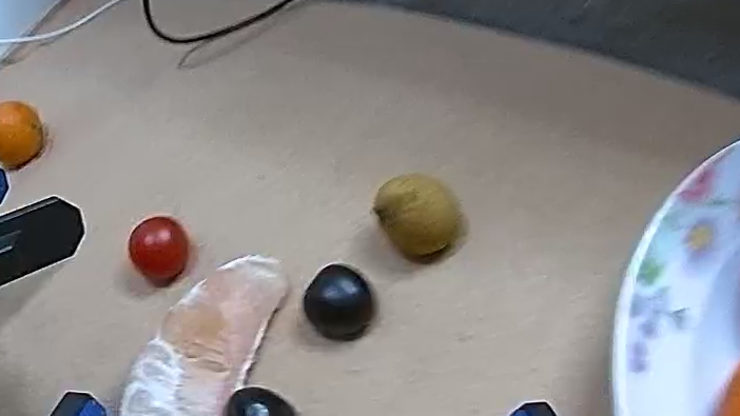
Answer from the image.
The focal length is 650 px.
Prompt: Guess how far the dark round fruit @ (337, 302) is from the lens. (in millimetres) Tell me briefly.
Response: About 210 millimeters from the camera.

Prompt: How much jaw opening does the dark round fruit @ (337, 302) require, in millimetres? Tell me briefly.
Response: roughly 24 millimeters

